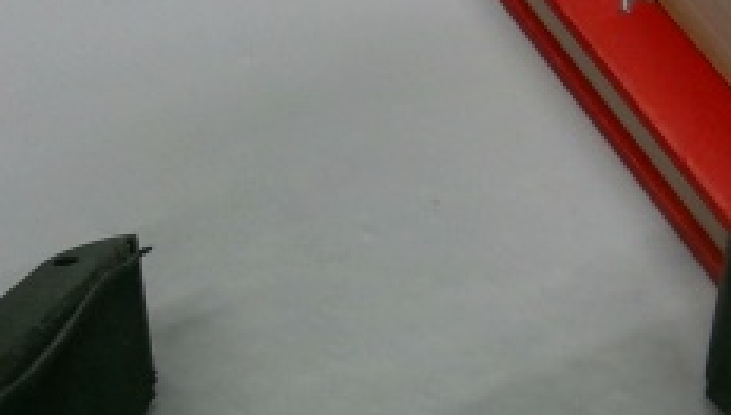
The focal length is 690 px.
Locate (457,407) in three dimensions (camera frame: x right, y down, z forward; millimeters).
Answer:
(13, 29, 99)

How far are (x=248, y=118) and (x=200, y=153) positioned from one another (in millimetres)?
10

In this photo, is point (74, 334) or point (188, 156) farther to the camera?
point (188, 156)

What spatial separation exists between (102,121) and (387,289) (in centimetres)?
5.8

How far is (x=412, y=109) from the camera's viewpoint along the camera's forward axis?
12.3 centimetres

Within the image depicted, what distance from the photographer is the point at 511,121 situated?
4.79 inches

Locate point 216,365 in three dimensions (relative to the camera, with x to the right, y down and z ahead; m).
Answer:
(-0.022, 0.023, 0.101)

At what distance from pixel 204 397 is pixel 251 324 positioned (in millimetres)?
13

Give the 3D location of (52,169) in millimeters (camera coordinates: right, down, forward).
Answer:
(-53, -6, 115)

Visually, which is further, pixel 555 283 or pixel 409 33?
pixel 409 33

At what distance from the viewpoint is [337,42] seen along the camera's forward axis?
0.129m

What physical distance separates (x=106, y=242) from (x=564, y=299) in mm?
68

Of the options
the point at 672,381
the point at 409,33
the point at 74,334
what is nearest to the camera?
the point at 74,334

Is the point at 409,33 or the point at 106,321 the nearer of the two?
the point at 106,321

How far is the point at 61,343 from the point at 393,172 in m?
0.063

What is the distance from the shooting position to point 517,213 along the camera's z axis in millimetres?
113

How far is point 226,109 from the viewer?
12.2cm

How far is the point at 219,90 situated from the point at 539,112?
57 mm

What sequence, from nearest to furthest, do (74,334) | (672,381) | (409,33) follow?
(74,334) < (672,381) < (409,33)

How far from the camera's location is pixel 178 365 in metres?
0.101

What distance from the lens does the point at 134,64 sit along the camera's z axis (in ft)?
0.413

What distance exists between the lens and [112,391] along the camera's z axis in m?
0.078

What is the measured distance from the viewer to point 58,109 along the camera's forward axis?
0.121m
